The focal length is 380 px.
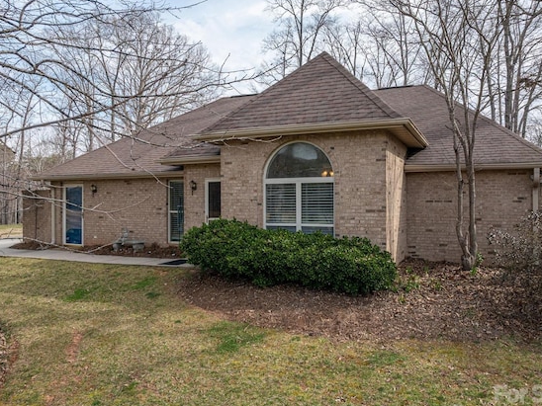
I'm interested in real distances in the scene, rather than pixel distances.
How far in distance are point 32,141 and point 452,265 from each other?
982 cm

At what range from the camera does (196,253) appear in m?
7.87

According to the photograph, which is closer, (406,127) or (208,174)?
(406,127)

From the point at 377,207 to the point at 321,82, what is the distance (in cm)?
346

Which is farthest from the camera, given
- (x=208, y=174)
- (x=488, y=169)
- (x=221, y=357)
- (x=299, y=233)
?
(x=208, y=174)

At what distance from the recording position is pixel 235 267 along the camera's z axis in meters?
7.21

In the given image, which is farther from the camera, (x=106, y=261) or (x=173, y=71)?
(x=106, y=261)

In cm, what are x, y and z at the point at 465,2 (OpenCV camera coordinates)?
(409, -422, 785)

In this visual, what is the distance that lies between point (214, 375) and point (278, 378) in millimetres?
779

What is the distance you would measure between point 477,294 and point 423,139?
13.8 feet

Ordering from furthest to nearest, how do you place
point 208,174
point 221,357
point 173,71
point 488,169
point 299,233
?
1. point 208,174
2. point 488,169
3. point 299,233
4. point 221,357
5. point 173,71

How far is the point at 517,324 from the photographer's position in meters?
5.36

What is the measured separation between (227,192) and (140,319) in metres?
3.60

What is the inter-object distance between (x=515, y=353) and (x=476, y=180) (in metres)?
5.66

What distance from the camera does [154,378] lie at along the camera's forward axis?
14.9 feet

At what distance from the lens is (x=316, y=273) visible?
673 centimetres

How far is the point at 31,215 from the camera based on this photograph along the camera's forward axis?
1440 centimetres

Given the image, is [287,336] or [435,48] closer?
[287,336]

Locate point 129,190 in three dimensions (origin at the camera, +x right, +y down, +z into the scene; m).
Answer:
(-4.79, -0.43, 12.86)

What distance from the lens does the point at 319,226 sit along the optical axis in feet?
27.0

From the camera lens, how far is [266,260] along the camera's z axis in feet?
23.2

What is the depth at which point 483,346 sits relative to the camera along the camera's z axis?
4.88m

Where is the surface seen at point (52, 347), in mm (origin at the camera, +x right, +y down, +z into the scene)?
(-3318, 2201, 5803)
